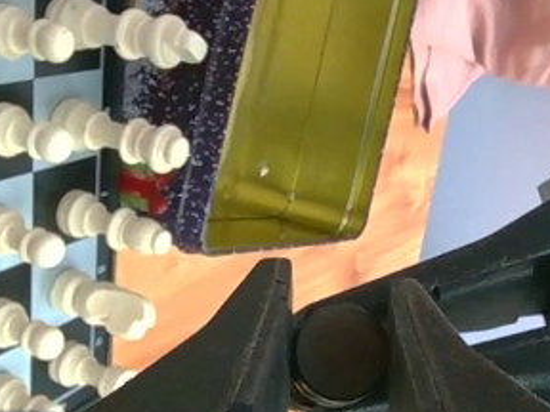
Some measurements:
the point at x=470, y=182 distance from viewpoint (inches) ... 32.1
the point at x=41, y=363 depth (from camera) (inches) ... 12.3
the point at x=283, y=226 depth from viewpoint (inches) ... 17.6
Euclidean the point at x=283, y=226–the point at x=529, y=42 (inches) ... 11.5
the point at x=482, y=208 depth (inches) ... 32.1
